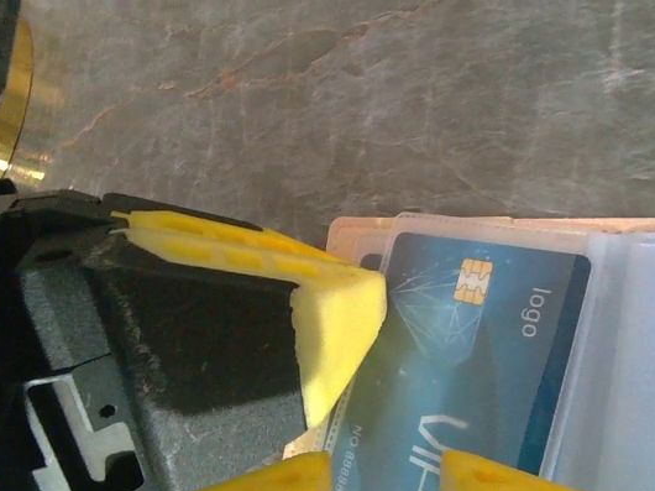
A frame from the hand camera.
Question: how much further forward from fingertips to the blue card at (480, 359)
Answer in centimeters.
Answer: Still 2.8 cm.

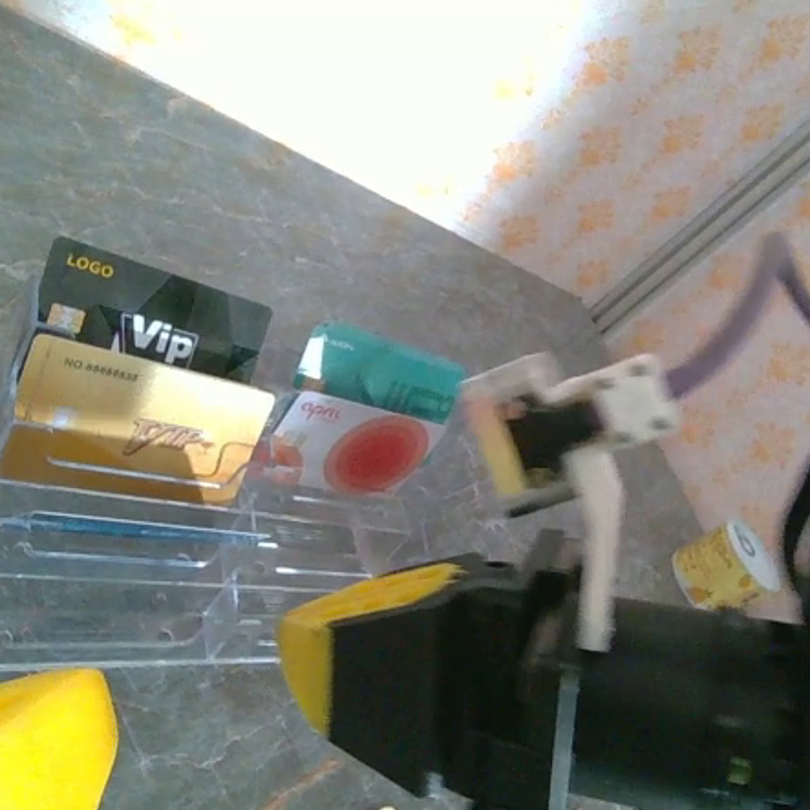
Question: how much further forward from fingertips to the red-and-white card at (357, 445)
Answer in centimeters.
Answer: Still 23.4 cm.

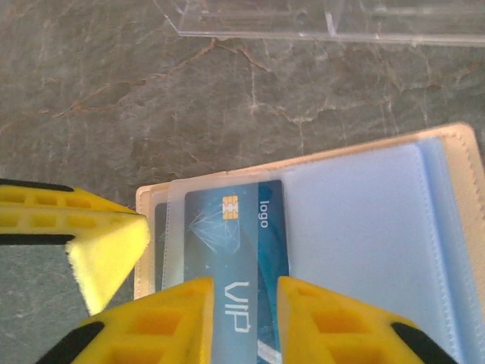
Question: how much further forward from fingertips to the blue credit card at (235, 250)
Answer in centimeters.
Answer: Still 3.9 cm.

